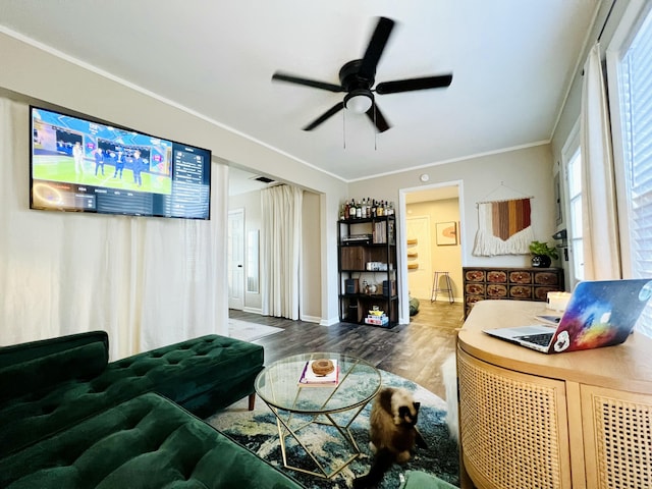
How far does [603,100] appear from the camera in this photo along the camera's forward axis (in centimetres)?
141

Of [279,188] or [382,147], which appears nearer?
[382,147]

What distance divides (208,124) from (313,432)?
298cm

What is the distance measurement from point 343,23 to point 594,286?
6.29ft

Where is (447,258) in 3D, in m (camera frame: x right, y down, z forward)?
(3.04, 0.34, 6.44)

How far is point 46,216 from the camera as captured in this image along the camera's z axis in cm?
189

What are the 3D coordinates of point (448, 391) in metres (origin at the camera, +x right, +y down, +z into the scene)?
(0.89, 1.07, 1.88)

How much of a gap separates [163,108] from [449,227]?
20.0ft

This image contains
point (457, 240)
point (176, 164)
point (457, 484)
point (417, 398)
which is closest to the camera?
point (457, 484)

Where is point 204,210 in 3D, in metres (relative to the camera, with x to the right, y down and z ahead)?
(-1.25, -0.35, 2.65)

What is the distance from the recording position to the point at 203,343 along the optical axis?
2.02 meters

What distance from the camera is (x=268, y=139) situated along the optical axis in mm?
3273

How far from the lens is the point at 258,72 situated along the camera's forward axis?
2.11m

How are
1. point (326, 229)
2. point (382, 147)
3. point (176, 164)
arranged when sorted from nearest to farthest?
point (176, 164), point (382, 147), point (326, 229)

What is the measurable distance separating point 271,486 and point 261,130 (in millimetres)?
3149

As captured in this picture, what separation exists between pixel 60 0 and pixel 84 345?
201 centimetres

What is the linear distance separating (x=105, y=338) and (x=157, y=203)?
1.19 metres

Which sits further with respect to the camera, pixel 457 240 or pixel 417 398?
pixel 457 240

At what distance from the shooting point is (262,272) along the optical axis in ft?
17.5

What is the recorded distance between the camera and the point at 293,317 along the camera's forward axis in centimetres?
478

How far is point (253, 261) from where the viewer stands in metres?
5.61

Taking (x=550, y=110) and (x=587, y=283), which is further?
(x=550, y=110)

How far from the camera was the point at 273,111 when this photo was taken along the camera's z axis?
2.64m
